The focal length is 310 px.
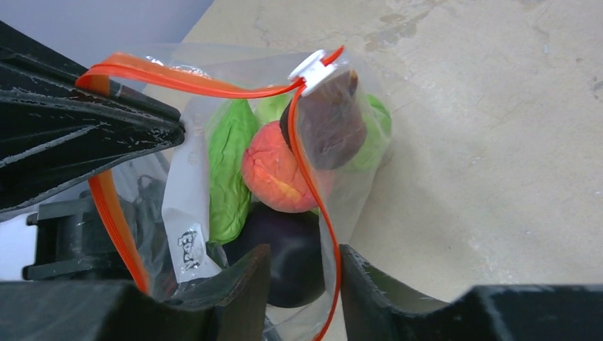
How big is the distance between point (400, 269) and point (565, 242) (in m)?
0.13

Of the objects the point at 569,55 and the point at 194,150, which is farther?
the point at 569,55

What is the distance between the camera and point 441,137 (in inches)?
11.78

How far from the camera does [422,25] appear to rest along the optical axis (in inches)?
13.14

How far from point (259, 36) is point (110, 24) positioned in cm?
22.1

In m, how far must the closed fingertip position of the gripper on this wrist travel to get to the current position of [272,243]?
0.07

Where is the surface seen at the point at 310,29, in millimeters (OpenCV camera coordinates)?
(5, -186, 395)

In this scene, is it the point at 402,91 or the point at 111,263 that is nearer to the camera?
the point at 111,263

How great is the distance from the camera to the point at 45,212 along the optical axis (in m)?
0.27

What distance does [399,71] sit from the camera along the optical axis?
332 mm

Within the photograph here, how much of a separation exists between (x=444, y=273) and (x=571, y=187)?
12.4cm

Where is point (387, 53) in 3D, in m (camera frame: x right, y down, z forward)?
(0.090, -0.135, 0.343)

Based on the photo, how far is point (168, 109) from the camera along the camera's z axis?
0.470 ft

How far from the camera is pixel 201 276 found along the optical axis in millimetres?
184

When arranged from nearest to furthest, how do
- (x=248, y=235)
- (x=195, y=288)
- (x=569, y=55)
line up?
(x=195, y=288) < (x=248, y=235) < (x=569, y=55)

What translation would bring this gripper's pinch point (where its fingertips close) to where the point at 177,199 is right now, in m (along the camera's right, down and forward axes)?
(-0.072, -0.021, 0.030)

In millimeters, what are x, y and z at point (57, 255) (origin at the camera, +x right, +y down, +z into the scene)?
(-216, 70, 264)

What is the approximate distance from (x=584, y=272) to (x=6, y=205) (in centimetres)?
35.7

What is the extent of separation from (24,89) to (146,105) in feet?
0.13

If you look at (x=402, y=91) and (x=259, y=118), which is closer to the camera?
(x=259, y=118)

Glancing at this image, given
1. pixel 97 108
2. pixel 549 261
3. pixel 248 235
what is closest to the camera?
pixel 97 108

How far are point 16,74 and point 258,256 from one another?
0.339ft

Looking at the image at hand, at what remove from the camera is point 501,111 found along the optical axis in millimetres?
282

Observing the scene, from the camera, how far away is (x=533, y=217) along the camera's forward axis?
10.00 inches

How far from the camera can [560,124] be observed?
261 mm

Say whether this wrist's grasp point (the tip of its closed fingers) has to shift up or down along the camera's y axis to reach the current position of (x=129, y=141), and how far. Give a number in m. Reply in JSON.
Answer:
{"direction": "up", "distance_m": 0.051}

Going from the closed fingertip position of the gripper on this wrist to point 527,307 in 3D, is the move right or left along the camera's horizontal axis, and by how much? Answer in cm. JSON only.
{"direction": "right", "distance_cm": 2.5}
